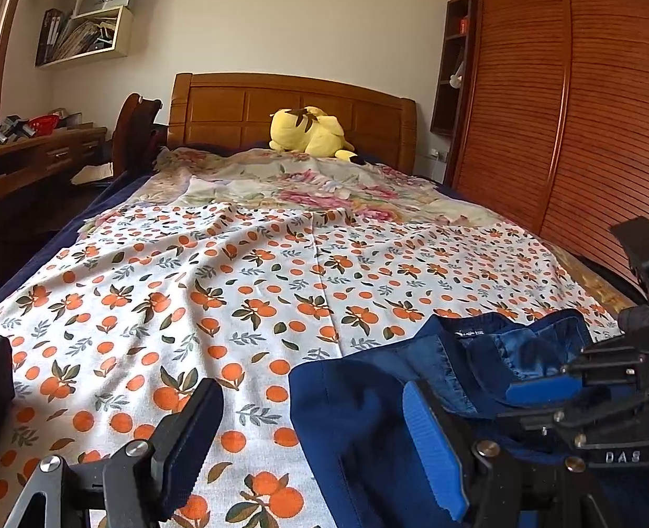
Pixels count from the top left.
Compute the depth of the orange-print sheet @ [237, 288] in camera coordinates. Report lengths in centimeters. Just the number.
42.3

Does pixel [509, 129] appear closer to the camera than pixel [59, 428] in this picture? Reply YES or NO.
NO

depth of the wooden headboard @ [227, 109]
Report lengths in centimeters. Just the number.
156.6

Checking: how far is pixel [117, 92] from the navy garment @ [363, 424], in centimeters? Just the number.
207.6

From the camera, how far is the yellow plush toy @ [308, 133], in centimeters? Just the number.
152.1

